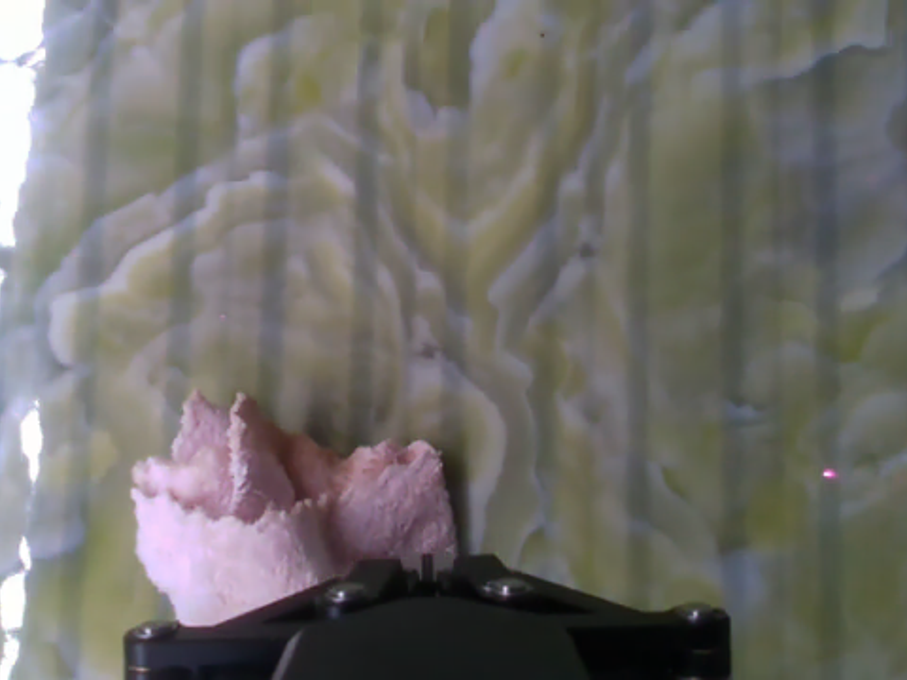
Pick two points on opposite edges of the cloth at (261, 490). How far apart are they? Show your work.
Real span ≈ 11.6 cm
Edge pixels: (137, 526), (428, 444)
Span in the image = √((428 - 137)² + (526 - 444)²) = 302 px
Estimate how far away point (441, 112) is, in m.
0.376
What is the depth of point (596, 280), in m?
0.369
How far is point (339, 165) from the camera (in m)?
0.375
